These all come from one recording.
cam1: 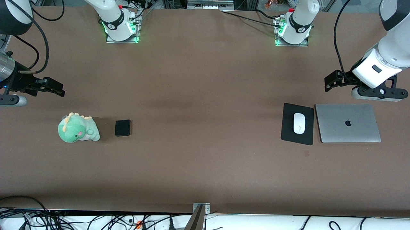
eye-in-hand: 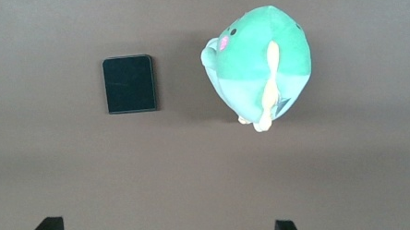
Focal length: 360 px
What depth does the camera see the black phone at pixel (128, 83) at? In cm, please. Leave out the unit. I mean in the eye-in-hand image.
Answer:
53.6
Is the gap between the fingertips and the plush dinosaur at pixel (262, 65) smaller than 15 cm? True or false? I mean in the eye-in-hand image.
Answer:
False.
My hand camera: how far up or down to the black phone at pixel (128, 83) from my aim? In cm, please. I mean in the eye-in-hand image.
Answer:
up by 3.8
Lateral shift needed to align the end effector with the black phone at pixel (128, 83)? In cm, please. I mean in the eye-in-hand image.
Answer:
left by 8.7
